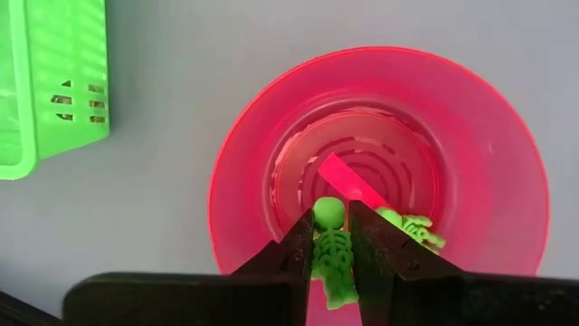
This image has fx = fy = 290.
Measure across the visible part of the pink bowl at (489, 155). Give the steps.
True size: about 10.9 cm
Edge pixels: (216, 159), (540, 161)
Apparent size = sqrt((540 - 216)^2 + (161 - 159)^2) = 324 px
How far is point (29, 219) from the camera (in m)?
0.163
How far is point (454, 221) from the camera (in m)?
0.133
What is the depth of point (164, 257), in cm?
16.1
